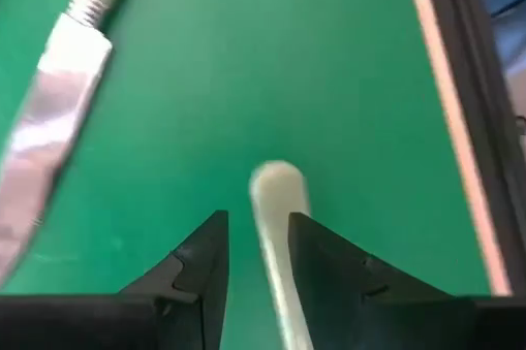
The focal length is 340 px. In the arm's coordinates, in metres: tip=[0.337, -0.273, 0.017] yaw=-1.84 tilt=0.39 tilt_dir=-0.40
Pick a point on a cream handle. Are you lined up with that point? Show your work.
Cream handle: pixel (277, 201)
Where the gripper would land: (252, 218)
Offset right in the image ≈ 0.010 m
Offset up in the image ≈ 0.007 m
Image right, in the arm's axes = (cos(yaw), sin(yaw)) = (cos(-1.84), sin(-1.84)) = (-0.266, -0.964)
Image up, in the arm's axes = (-sin(yaw), cos(yaw)) = (0.964, -0.266)
Move = offset right * image right + offset up * image up = 0.010 * (-0.266, -0.964) + 0.007 * (0.964, -0.266) = (0.004, -0.012) m
New position = tip + move = (0.337, -0.273) + (0.004, -0.012) = (0.341, -0.285) m
Length of the move = sqrt(0.004^2 + (-0.012)^2) = 0.013 m
Lined up (within 0.02 m)? 0.013 < 0.02, so yes
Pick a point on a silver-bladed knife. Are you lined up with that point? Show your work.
Silver-bladed knife: pixel (30, 164)
Where the gripper would land: (252, 218)
Offset right in the image ≈ -0.084 m
Offset up in the image ≈ 0.020 m
Image right, in the arm's axes = (cos(yaw), sin(yaw)) = (cos(-1.84), sin(-1.84)) = (-0.266, -0.964)
Image up, in the arm's axes = (-sin(yaw), cos(yaw)) = (0.964, -0.266)
Move = offset right * image right + offset up * image up = -0.084 * (-0.266, -0.964) + 0.020 * (0.964, -0.266) = (0.042, 0.076) m
New position = tip + move = (0.337, -0.273) + (0.042, 0.076) = (0.379, -0.197) m
Length of the move = sqrt(0.042^2 + 0.076^2) = 0.087 m
Lined up (within 0.02 m)? 0.087 >= 0.02, so no
